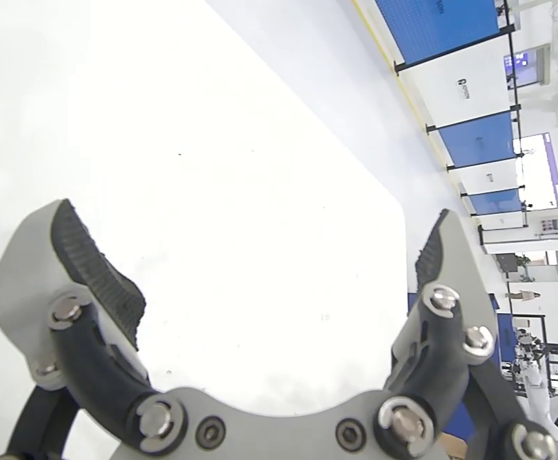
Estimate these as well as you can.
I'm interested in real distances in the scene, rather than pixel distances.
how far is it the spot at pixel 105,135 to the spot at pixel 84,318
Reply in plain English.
Just about 0.213 metres.
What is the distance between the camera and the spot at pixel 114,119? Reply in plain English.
About 0.253 metres.
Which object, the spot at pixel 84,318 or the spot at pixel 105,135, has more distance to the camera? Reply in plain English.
I think the spot at pixel 105,135.
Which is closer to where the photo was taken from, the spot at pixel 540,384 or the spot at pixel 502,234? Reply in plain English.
The spot at pixel 540,384 is nearer.
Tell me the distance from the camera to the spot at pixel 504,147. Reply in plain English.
Maybe 4.391 metres.
